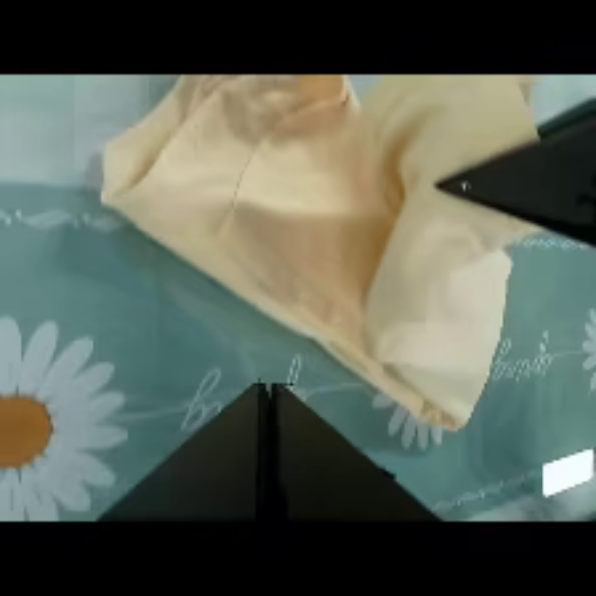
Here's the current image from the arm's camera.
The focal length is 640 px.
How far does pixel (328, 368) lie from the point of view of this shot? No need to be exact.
0.45 metres or so.
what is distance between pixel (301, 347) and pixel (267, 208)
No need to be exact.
About 0.10 metres apart.
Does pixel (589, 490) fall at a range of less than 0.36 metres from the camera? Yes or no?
no
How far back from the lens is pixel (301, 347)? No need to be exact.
The camera is 0.43 metres from pixel (301, 347).
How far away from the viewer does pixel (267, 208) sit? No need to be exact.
Its depth is about 0.40 metres.
